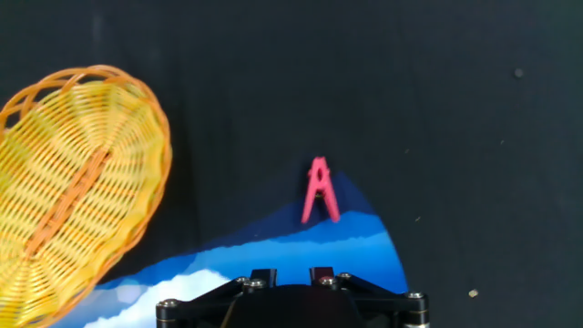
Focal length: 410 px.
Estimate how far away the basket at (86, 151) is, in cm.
31.1
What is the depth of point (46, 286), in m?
0.315
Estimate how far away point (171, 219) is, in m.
0.345
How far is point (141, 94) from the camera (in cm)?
32.5
